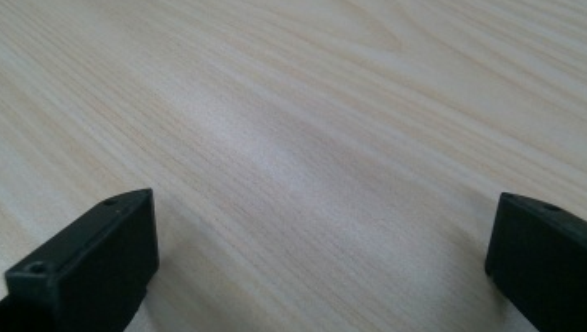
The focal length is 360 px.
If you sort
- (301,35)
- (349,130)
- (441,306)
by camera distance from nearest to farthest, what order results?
(441,306)
(349,130)
(301,35)

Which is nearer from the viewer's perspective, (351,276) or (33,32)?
(351,276)

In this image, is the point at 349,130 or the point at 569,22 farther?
the point at 569,22

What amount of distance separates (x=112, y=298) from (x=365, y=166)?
0.082m

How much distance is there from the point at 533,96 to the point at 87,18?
0.579ft

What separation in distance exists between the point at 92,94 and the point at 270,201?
77 mm

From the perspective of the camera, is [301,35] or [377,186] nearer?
[377,186]

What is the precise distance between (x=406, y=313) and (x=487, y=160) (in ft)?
0.191

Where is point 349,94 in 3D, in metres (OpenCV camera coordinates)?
(0.020, -0.026, 0.131)

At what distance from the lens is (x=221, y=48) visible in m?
0.140

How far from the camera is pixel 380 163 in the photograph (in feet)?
0.387

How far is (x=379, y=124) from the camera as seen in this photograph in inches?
4.93

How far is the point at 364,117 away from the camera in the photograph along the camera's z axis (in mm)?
126

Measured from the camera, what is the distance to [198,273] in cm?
10.0

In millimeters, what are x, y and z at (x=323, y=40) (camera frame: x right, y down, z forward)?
(12, -50, 143)

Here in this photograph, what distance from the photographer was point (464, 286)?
100mm

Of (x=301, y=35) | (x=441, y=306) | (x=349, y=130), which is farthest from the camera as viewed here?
(x=301, y=35)

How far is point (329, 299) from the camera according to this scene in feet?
0.320

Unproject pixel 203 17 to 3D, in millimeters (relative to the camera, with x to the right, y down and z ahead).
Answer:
(-37, -61, 148)

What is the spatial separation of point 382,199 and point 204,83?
0.076 metres

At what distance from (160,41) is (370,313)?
124 mm

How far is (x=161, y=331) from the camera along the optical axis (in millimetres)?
93

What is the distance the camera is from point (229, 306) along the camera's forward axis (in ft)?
0.316
